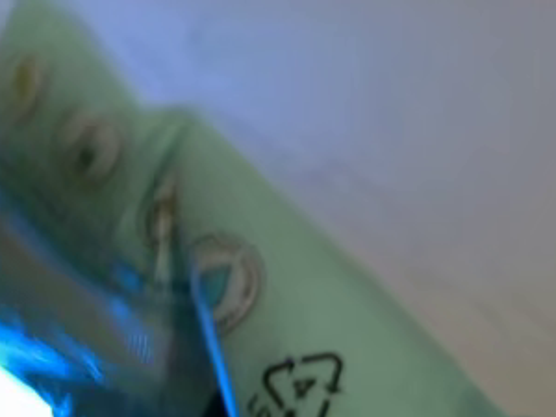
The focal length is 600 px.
The estimated depth of the point at column 454, row 334 from the camera is 11.5 inches.
Relative to the camera, the point at column 460, row 304 sits at a depth of 10.8 inches.
From the viewpoint of this photo, the point at column 395, row 204 is 9.0 inches away.
The point at column 375, row 206 lies at roughly 9.0 inches from the camera.
The point at column 182, row 10 appears at a camera distance of 6.8 inches.
The vector from the point at column 530, row 78 to the point at column 454, row 334 has a length of 5.5 inches.
Relative to the camera, the point at column 530, row 78 sits at a depth of 7.9 inches.
